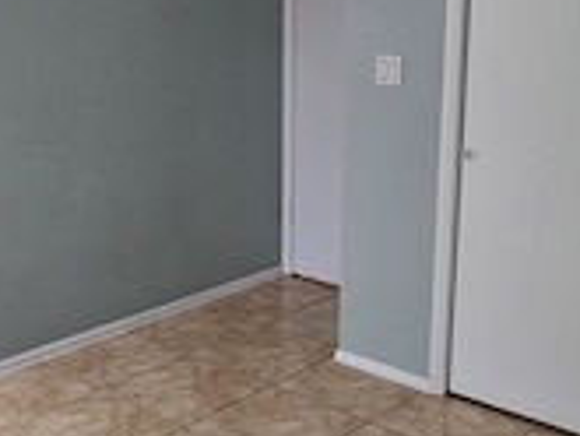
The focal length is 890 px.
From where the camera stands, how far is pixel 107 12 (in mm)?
3384

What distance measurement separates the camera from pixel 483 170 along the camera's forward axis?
2907mm

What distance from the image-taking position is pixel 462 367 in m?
3.12

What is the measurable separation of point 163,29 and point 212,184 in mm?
743

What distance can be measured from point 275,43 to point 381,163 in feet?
4.07

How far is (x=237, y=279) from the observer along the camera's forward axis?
13.9ft

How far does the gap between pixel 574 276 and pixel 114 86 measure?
1859 mm

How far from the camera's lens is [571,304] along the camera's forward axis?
9.27ft

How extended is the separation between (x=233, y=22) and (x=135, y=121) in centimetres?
69

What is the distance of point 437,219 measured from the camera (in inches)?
120

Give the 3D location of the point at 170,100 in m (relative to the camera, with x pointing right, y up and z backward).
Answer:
(-0.51, 0.50, -3.71)

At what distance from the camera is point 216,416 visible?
299 cm

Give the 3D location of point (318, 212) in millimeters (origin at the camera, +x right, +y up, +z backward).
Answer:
(132, 33, -4303)

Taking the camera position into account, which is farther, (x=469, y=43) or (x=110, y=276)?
(x=110, y=276)

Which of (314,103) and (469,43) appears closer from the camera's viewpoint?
(469,43)

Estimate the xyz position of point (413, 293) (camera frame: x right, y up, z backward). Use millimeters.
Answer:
(434, -263, -3175)

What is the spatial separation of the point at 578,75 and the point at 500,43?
0.26 metres

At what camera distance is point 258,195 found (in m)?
4.24

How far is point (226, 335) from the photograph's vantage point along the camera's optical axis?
3698 millimetres

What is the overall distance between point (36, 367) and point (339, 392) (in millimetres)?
1143
